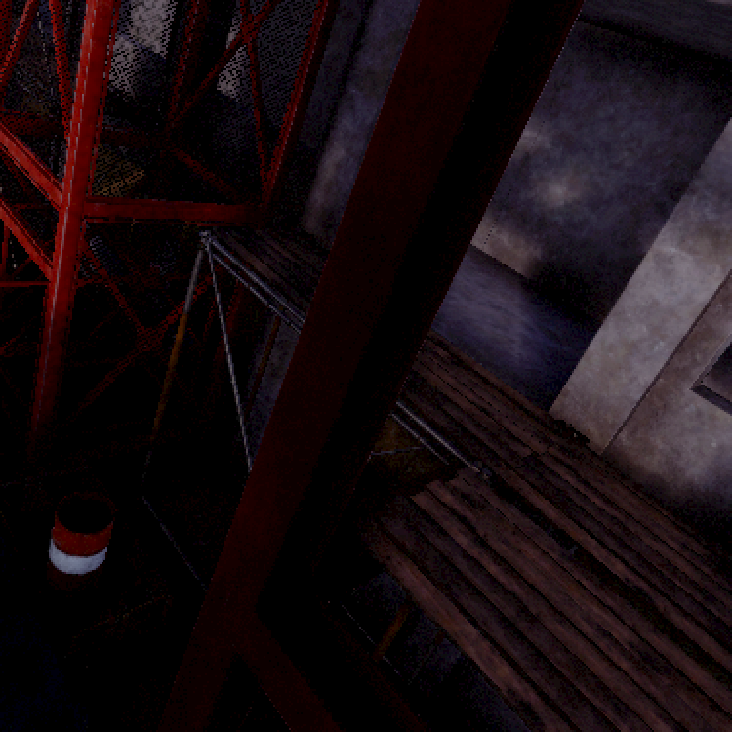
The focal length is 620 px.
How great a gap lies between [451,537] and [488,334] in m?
4.23

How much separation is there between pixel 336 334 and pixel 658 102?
8537 mm

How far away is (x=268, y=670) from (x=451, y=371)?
135 inches

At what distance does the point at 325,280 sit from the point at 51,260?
18.2 feet

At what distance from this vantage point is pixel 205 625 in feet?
11.1

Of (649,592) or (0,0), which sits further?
(0,0)

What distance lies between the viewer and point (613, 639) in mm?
3700

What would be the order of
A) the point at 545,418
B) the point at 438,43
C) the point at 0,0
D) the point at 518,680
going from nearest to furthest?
the point at 438,43 → the point at 518,680 → the point at 545,418 → the point at 0,0

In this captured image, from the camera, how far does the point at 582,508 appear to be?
476 centimetres

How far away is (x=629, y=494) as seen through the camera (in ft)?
17.1

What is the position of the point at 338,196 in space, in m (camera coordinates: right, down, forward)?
(-0.35, -2.08, 7.59)

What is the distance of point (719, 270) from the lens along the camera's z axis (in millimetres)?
5037

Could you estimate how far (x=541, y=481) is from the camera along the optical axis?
487 cm

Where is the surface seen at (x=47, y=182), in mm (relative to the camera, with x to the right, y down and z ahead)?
(-3461, -1991, 6523)

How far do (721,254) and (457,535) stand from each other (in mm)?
3087

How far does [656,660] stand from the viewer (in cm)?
371

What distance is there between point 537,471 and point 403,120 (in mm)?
3513

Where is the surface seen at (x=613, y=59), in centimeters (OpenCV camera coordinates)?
(358, -447, 928)

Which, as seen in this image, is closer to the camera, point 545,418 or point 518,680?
point 518,680

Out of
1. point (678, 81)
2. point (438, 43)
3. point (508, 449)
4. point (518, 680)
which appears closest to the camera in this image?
point (438, 43)

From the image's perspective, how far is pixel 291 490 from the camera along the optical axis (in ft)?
8.98

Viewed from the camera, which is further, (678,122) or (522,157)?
(522,157)

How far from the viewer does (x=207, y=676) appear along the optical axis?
343cm
